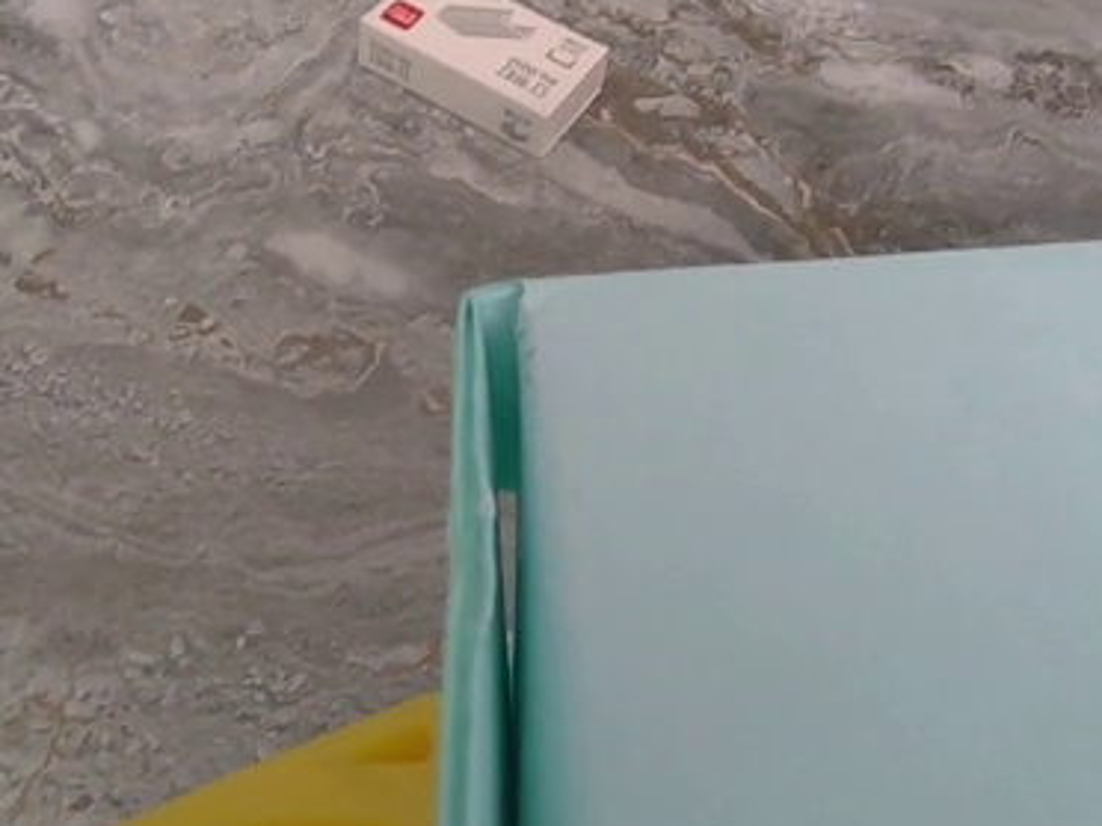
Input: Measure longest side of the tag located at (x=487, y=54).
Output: Probably 5.8 cm.
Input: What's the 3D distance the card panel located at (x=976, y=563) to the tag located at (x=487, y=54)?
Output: It's about 24.0 cm.
